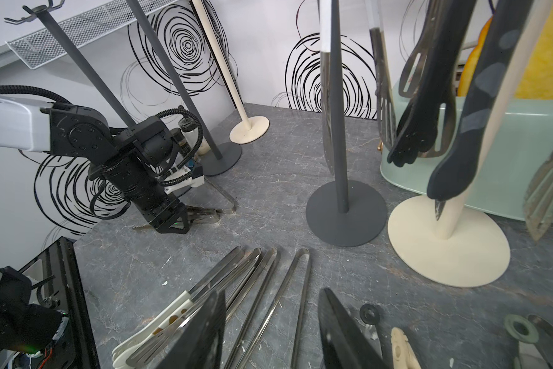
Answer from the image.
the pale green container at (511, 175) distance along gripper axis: 0.169 metres.
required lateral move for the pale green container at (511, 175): Right.
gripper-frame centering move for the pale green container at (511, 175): Right: 0.288 metres, then down: 0.022 metres.
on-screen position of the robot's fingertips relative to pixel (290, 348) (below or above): Above.
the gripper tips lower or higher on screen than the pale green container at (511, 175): Lower.
